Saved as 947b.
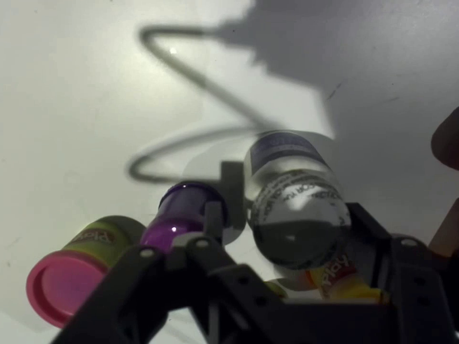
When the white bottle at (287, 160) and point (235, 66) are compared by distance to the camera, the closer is the white bottle at (287, 160).
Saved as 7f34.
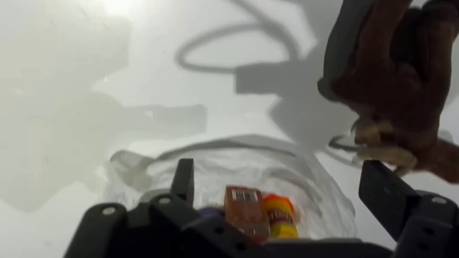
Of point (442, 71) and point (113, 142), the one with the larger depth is point (113, 142).
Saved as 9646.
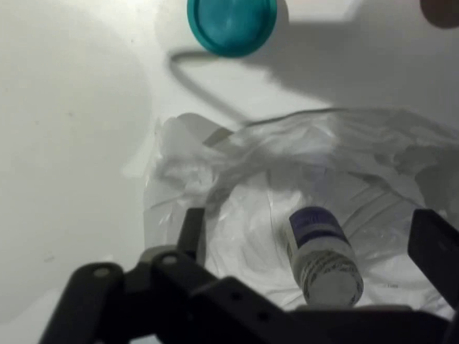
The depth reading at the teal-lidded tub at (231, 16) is 21.4 cm.
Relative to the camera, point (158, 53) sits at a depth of 27.5 cm.
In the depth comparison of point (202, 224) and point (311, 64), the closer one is point (202, 224).
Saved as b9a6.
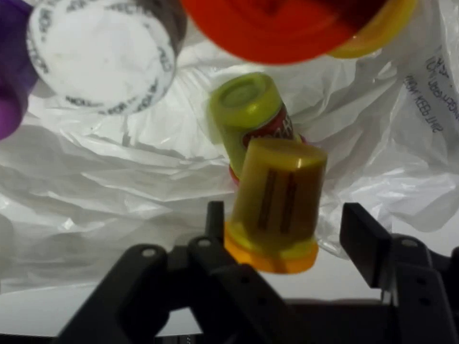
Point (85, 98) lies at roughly 10.5 cm from the camera.
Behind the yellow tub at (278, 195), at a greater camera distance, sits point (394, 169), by 4.8 cm.
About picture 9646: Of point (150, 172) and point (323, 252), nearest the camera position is point (323, 252).
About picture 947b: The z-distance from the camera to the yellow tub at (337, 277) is 19.8 cm.
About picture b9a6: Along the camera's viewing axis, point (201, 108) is 20.8 cm out.
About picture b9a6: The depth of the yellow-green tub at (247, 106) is 17.6 cm.
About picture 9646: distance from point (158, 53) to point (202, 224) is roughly 17.5 cm
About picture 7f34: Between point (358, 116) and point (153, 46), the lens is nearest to point (153, 46).
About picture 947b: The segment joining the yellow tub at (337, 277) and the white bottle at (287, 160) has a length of 8.0 cm.
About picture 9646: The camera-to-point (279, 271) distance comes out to 33.6 cm.
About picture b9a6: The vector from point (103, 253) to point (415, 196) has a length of 17.5 cm.
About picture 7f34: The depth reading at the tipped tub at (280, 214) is 39.5 cm.
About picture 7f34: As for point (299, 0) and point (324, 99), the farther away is point (324, 99).
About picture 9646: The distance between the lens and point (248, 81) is 28.3 cm.
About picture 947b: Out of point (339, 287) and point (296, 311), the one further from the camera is point (339, 287).
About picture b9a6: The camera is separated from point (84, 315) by 8.7 cm.
